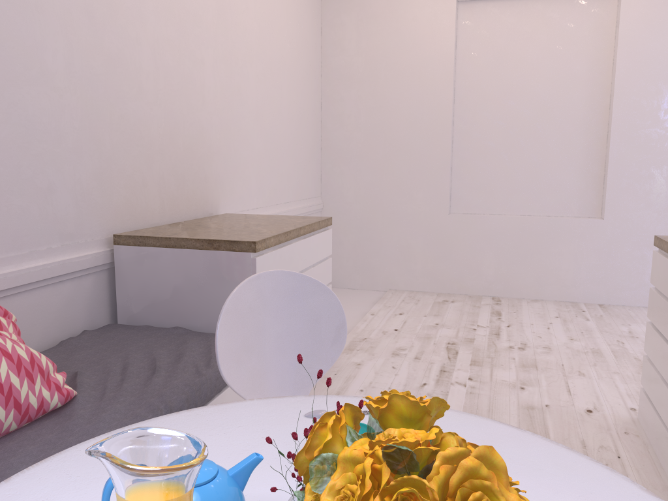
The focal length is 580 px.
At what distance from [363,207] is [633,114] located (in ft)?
7.46

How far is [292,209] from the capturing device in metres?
4.55

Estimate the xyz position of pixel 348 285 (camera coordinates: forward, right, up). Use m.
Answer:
(5.34, 0.14, -0.32)

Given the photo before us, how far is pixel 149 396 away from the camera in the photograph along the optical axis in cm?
166

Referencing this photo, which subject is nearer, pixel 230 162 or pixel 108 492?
pixel 108 492

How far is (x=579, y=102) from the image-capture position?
470 centimetres

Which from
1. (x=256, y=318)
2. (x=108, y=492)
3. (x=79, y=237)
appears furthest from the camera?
(x=79, y=237)

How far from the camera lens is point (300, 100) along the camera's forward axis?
4.65 metres

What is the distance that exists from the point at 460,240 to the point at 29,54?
147 inches

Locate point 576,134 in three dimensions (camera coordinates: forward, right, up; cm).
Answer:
(474, 199, 95)

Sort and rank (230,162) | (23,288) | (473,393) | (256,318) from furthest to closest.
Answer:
(230,162)
(473,393)
(23,288)
(256,318)

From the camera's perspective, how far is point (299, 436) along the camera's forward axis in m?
1.12

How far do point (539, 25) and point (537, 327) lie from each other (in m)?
2.46

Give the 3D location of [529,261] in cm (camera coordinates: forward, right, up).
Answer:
(486, 164, -9)

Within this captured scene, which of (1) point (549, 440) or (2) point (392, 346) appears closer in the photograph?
(1) point (549, 440)

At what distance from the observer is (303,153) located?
4.77 metres

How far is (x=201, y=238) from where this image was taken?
233cm

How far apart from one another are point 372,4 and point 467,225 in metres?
2.05

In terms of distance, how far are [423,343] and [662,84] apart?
2761 millimetres

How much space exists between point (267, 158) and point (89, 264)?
194cm

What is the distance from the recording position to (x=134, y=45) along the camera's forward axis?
2.58 meters

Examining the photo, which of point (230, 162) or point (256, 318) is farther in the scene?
point (230, 162)

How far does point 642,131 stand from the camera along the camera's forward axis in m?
4.48
